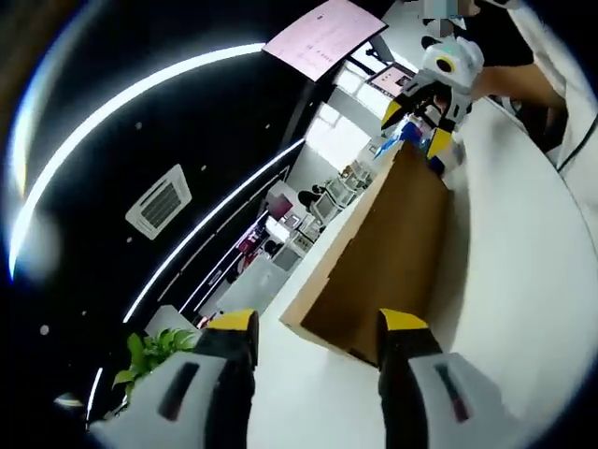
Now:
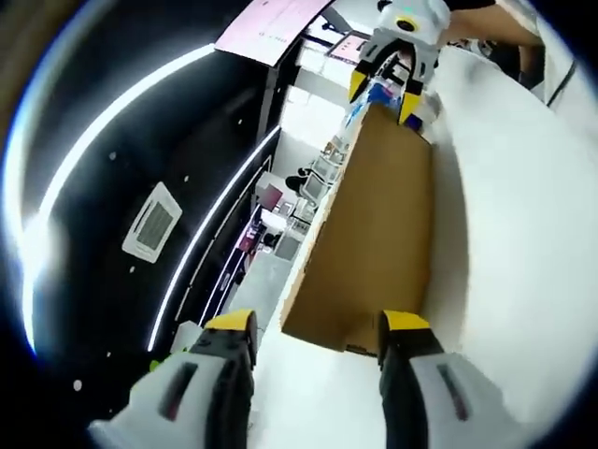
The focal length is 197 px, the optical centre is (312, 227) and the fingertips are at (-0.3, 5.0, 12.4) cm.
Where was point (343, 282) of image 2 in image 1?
[354, 296]
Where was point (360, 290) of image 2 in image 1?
[366, 302]
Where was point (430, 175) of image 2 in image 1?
[443, 219]
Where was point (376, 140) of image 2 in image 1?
[402, 180]
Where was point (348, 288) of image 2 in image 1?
[357, 302]
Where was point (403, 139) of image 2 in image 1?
[426, 181]
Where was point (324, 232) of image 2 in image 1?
[349, 247]
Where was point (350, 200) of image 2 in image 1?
[374, 226]
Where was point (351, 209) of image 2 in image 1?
[374, 233]
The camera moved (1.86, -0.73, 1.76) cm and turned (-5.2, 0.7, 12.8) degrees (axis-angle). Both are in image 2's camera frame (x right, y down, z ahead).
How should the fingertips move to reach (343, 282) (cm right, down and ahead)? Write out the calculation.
Match in image 1: (354, 296)
Lens distortion: too large to triangulate
Depth ≈ 13.1 cm
Right of the camera = (x − centre x) × depth ÷ focal length = (343 − 312) × 13.1 ÷ 197 = 2.1 cm
Down from the camera = (y − centre y) × depth ÷ focal length = (282 − 227) × 13.1 ÷ 197 = 3.7 cm
From the fingertips = (right, down, depth) − fingertips = (2.1, 3.7, 13.1) − (-0.3, 5.0, 12.4) = (2.4, -1.3, 0.7) cm
Between the fingers? maybe
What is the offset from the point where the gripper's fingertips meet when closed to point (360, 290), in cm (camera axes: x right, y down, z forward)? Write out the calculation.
Match in image 1: (366, 302)
Lens distortion: too large to triangulate
Depth ≈ 13.4 cm
Right of the camera ≈ 3.4 cm
Down from the camera ≈ 4.5 cm
From the fingertips = (right, down, depth) − fingertips = (3.4, 4.5, 13.4) − (-0.3, 5.0, 12.4) = (3.7, -0.5, 1.0) cm
Between the fingers? maybe
